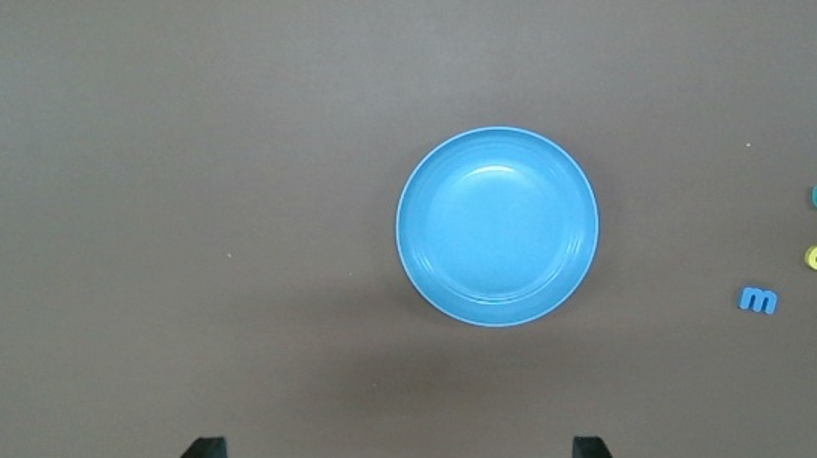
Per the wrist feed, pointing the jaws at the blue plate at column 496, row 226 needs a move up.
In the left-right direction, the blue plate at column 496, row 226 is displaced from the claw by 6.8 centimetres right.
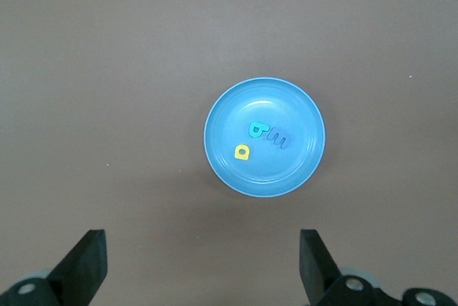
In the left-right direction, the blue plate at column 294, row 164 is displaced from the claw by 12.7 centimetres right.
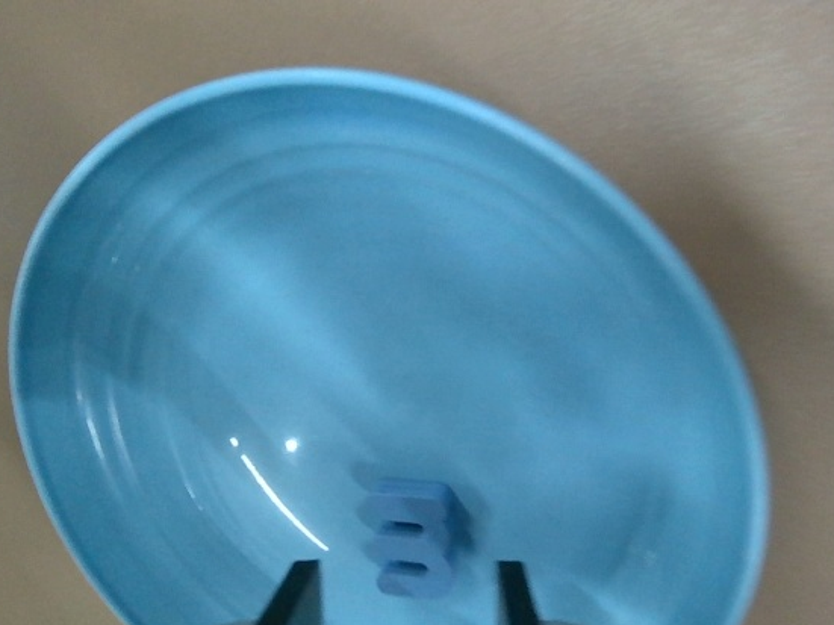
In the left-right direction, the round shallow medium-blue plate at column 183, row 303 is displaced from the claw by 6.2 centimetres left.
